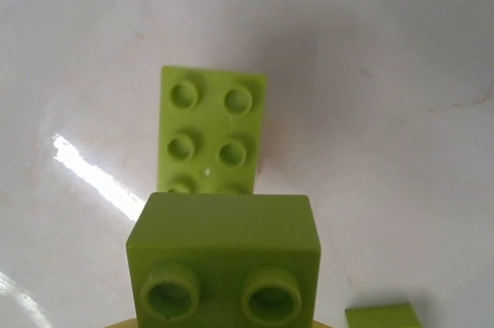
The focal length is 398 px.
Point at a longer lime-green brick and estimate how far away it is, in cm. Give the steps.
Position in the image: (212, 131)
Opposite edges: (159, 128), (260, 136)
Size in pixels = √((260 - 159)² + (136 - 128)²) = 101 px
Real size ≈ 3.2 cm
Distance from the camera = focal length × real size / size in pixels = 398 × 3.2 / 101 = 12.6 cm
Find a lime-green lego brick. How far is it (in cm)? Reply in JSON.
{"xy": [225, 298], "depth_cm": 7.0}
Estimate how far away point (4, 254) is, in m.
0.22
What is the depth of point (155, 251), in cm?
6.8
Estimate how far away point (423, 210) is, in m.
0.18
